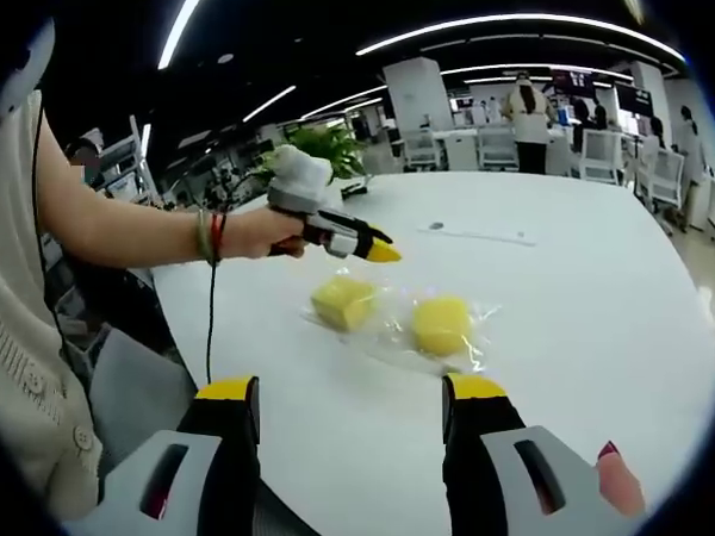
how far apart the squarer block at (x=343, y=301) and the point at (x=283, y=91) about 18.0 feet
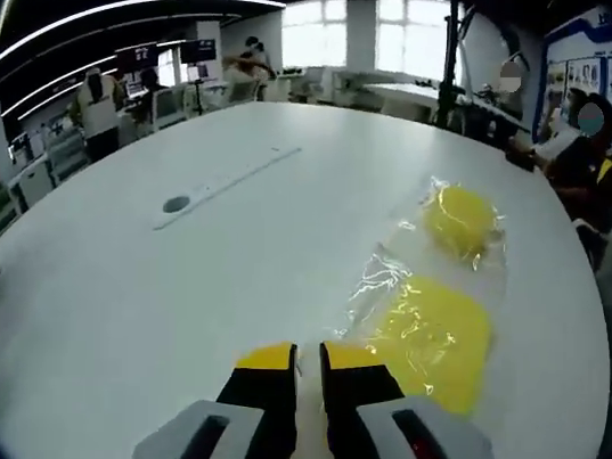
how far apart the point at (x=422, y=43) and the round block at (x=463, y=218) about 15.9 feet
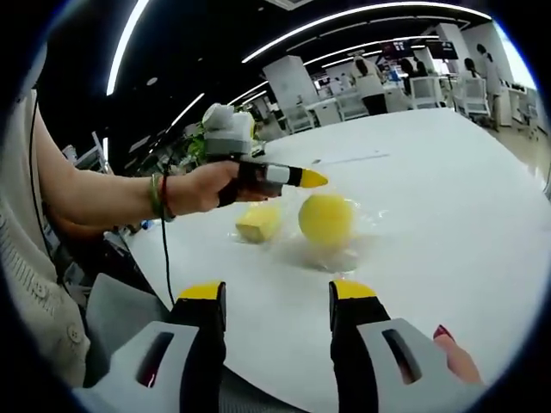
how far apart the point at (x=340, y=235) and the smaller block at (x=257, y=224) about 0.5 feet
